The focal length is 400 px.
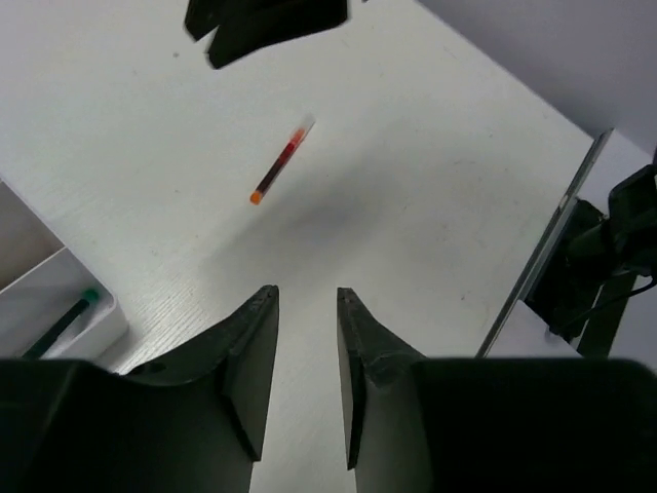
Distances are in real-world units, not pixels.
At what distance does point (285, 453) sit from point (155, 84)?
407 mm

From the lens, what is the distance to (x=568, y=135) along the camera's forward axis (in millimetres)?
608

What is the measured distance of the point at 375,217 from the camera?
1.496ft

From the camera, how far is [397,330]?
0.41m

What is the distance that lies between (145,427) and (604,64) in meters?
0.75

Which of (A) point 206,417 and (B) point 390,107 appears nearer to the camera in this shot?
(A) point 206,417

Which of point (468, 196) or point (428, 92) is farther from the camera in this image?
point (428, 92)

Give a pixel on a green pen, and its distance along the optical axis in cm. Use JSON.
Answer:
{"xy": [65, 324], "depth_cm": 30.1}

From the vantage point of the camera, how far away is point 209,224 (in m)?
0.40

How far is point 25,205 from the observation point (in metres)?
0.27

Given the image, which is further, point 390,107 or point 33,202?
point 390,107

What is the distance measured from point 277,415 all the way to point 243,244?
16.3 cm

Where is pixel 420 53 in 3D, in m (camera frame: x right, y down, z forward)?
(0.148, -0.291, 0.594)

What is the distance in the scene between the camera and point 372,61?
0.56 m

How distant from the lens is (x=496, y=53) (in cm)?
65.9

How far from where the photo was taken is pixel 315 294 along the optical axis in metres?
0.40

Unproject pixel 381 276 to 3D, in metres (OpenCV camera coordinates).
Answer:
(0.064, 0.028, 0.428)

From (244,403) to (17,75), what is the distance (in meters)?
0.49
